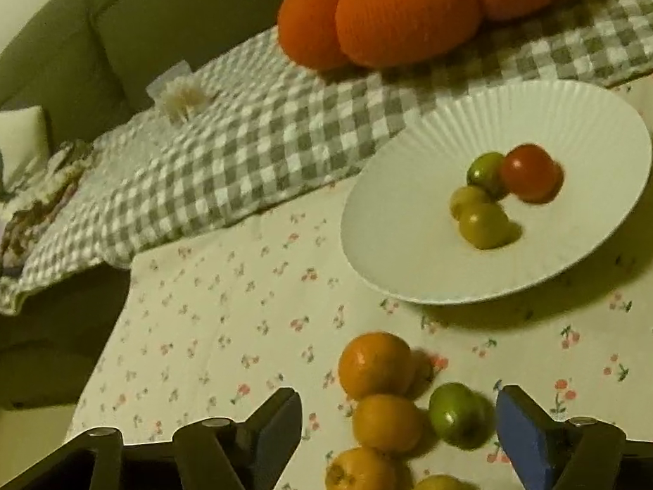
[request] Suppose something hits the yellow fruit located at 389,425 on the side opposite the red tomato located at 530,174. Does the yellow fruit located at 389,425 move left or right in the image?
[reply] right
[request] Which half of the photo would you search to find the red tomato located at 530,174, right or left?
[reply] right
[request] Suppose the green fruit located at 459,412 gets nudged to the right in the picture; would it end up more centred?
[reply] no
[request] If a marble started at the green fruit located at 459,412 and rolled straight toward the right edge of the photo, would it cross the photo's centre line?
[reply] no
